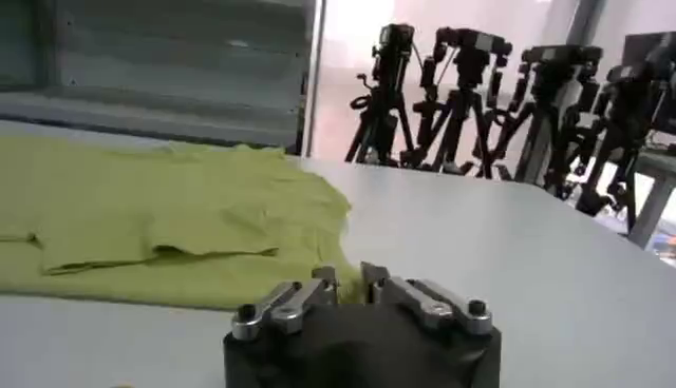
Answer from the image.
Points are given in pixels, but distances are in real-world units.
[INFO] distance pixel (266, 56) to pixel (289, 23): 0.14m.
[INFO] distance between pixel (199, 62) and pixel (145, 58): 0.19m.
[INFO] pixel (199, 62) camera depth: 1.23m.
